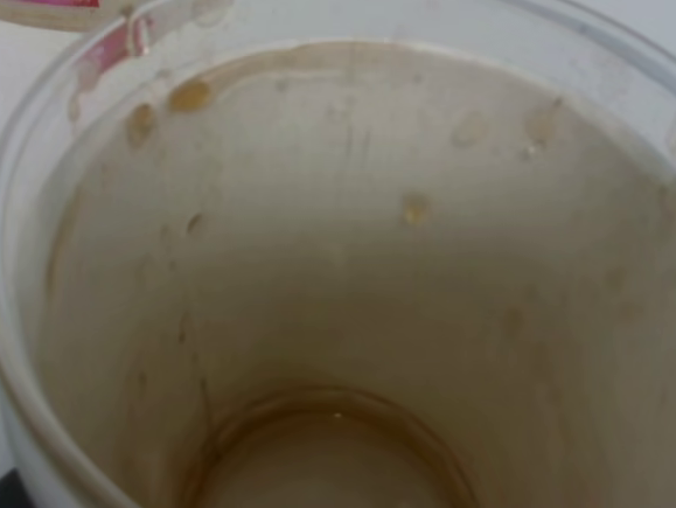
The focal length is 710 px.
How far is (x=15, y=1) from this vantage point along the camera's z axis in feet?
0.722

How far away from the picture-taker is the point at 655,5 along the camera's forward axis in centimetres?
26.7

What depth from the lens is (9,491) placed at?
0.086 m

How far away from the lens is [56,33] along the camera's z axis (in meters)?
0.225

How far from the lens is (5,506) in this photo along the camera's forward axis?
83mm
